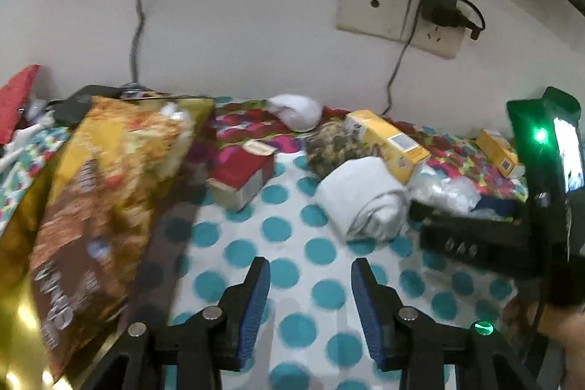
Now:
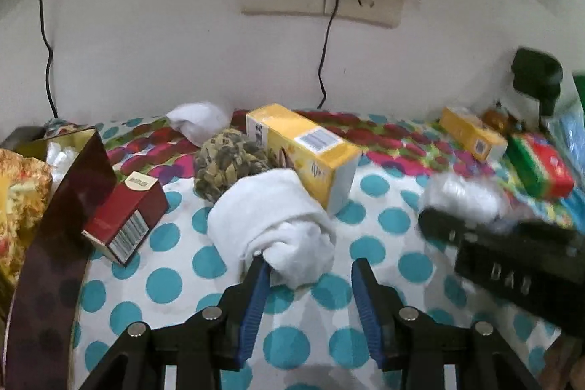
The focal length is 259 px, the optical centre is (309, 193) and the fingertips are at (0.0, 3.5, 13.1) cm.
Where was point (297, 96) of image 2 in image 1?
[368, 102]
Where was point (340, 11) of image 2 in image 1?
[413, 41]
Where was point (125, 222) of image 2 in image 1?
[250, 177]
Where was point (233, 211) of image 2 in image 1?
[345, 181]
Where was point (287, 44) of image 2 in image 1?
[368, 59]
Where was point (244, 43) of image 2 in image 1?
[333, 52]
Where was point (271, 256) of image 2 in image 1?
[382, 215]
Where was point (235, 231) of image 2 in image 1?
[349, 196]
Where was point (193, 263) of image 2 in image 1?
[300, 216]
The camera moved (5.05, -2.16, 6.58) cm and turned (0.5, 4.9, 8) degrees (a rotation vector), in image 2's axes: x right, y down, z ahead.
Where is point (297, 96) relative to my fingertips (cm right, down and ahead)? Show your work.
Match in image 1: (368, 102)
Lens distortion: too large to triangulate
Depth: about 29.2 cm
Right of the camera: about -1.3 cm
Down from the camera: about -11.5 cm
Offset = (right, down, depth) - fingertips = (-1.3, -11.5, 29.2) - (0.0, 3.5, 13.1) = (-1.3, -15.0, 16.1) cm
If I closed now, would that point be between the fingertips? no
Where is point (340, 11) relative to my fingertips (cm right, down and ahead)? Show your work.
Match in image 1: (413, 41)
Lens distortion: too large to triangulate
Depth: about 21.8 cm
Right of the camera: about 3.2 cm
Down from the camera: about -18.8 cm
Offset = (right, down, depth) - fingertips = (3.2, -18.8, 21.8) - (0.0, 3.5, 13.1) = (3.2, -22.3, 8.7) cm
If I closed now, would that point be between the fingertips? no
